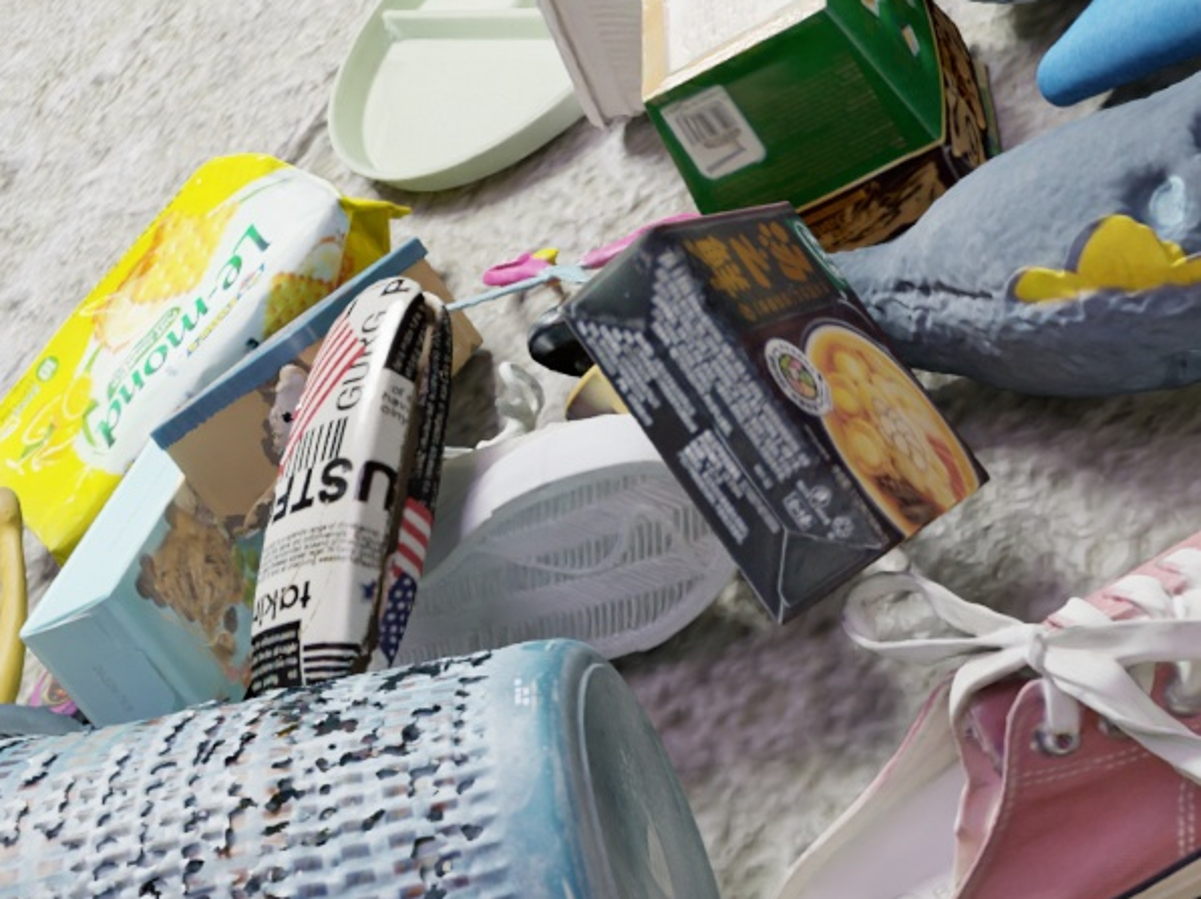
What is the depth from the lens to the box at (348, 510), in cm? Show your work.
Opposite edges: (397, 277), (320, 683)
Physical span across the line of sight ≈ 14.2 cm
Span in the image = sqrt((397 - 320)^2 + (683 - 277)^2) = 413 px
Focal length ≈ 1850 px
Distance from the camera = focal length * physical span / span in the image = 1850 * 14.2 / 413 = 63.6 cm
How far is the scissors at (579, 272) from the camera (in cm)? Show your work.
Opposite edges: (448, 306), (702, 215)
Physical span across the line of sight ≈ 11.4 cm
Span in the image = sqrt((702 - 448)^2 + (306 - 215)^2) = 270 px
Distance from the camera = focal length * physical span / span in the image = 1850 * 11.4 / 270 = 78.1 cm
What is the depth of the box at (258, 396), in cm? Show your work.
Opposite edges: (190, 484), (448, 287)
Physical span across the line of sight ≈ 13.7 cm
Span in the image = sqrt((448 - 190)^2 + (484 - 287)^2) = 325 px
Distance from the camera = focal length * physical span / span in the image = 1850 * 13.7 / 325 = 78.0 cm
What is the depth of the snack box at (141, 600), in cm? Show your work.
Opposite edges: (223, 521), (86, 718)
Physical span across the line of sight ≈ 9.9 cm
Span in the image = sqrt((223 - 86)^2 + (718 - 521)^2) = 240 px
Distance from the camera = focal length * physical span / span in the image = 1850 * 9.9 / 240 = 76.3 cm
